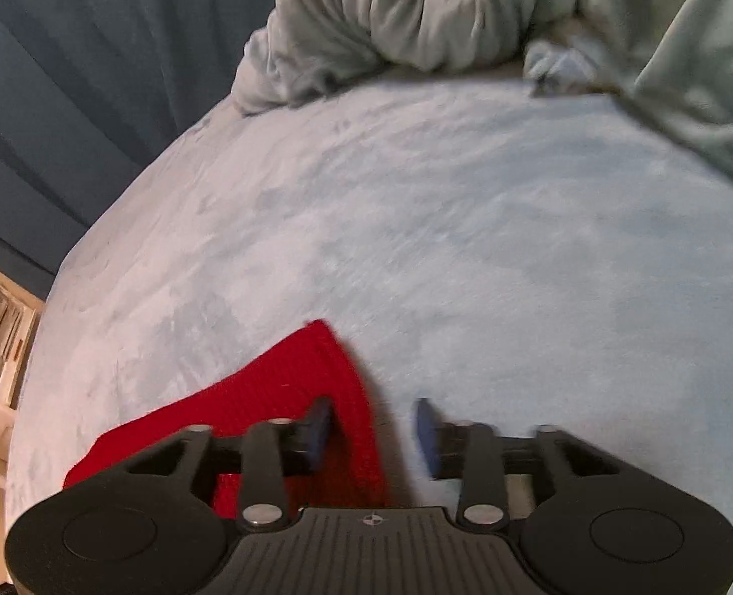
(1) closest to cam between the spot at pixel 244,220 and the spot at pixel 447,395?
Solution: the spot at pixel 447,395
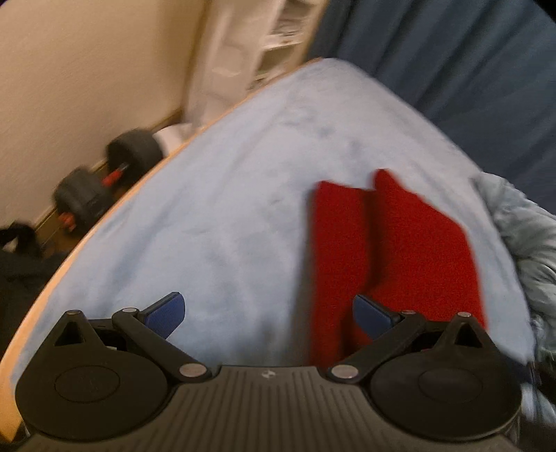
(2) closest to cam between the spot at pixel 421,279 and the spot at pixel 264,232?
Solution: the spot at pixel 421,279
